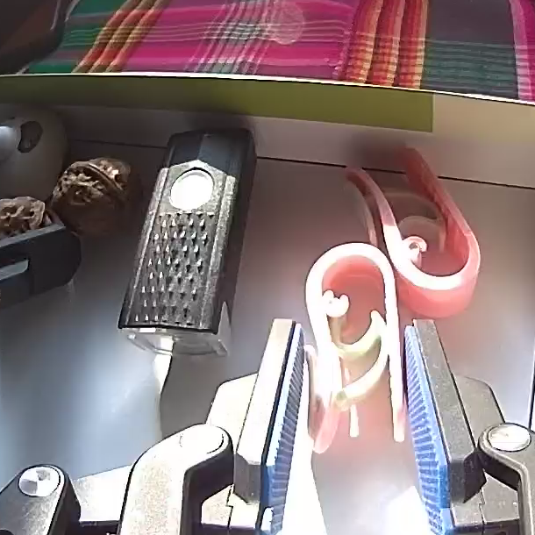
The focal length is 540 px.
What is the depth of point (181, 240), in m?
0.135
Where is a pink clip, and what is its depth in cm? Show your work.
Location: (427, 295)
Edge pixels: (384, 250), (460, 212)
Span in the image = √((460 - 384)² + (250 - 212)²) = 85 px
Physical span ≈ 2.2 cm
Depth = focal length · physical span / span in the image = 540 · 2.2 / 85 = 14.0 cm
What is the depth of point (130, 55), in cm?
22.4
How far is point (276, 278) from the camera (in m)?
0.150
